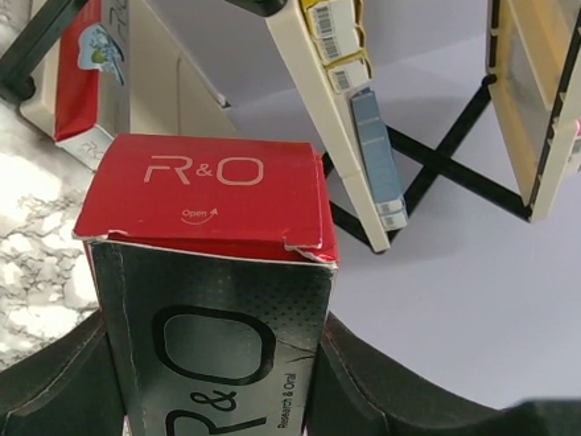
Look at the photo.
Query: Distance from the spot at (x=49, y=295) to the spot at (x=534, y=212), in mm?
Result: Close to 576mm.
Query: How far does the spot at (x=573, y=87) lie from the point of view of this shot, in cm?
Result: I'd estimate 44.6cm.
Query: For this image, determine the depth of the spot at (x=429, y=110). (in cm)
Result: The camera is 87.0cm from the spot at (x=429, y=110).
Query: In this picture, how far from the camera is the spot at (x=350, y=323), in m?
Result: Roughly 0.797m.
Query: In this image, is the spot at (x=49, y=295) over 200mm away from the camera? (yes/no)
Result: yes
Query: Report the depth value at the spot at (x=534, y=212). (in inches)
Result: Around 26.7in.
